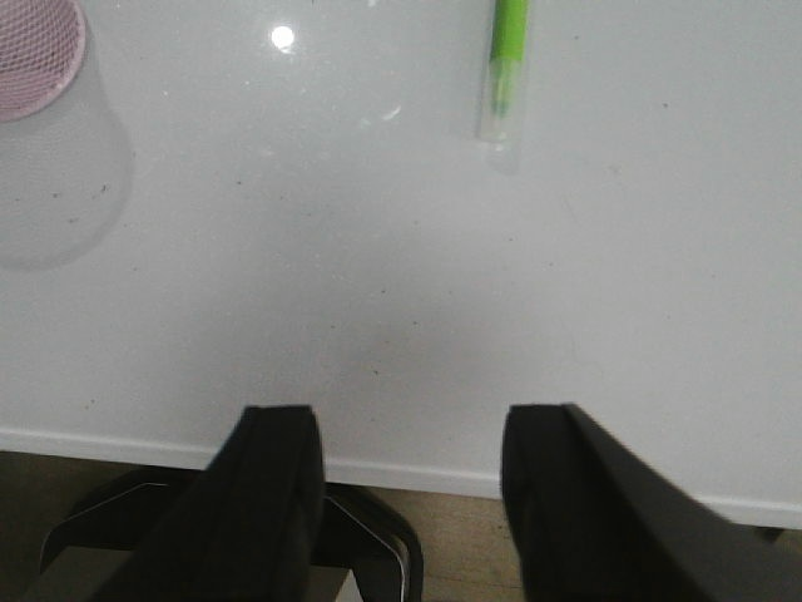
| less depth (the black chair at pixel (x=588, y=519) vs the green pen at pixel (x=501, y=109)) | the black chair |
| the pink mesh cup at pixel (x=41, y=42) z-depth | 28.4 cm |
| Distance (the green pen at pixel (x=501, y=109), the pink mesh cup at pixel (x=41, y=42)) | 21.5 cm |
